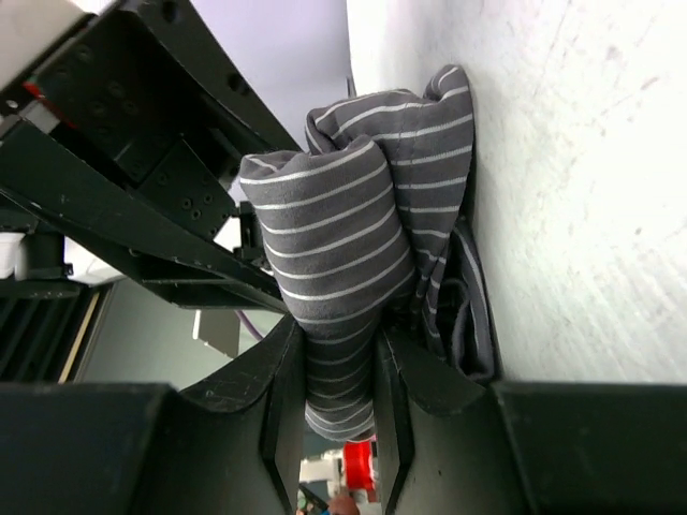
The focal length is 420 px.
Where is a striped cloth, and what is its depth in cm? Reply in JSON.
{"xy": [366, 236], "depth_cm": 10.7}
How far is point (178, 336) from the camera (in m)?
2.65
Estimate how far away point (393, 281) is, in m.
0.11
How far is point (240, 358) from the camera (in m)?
0.10
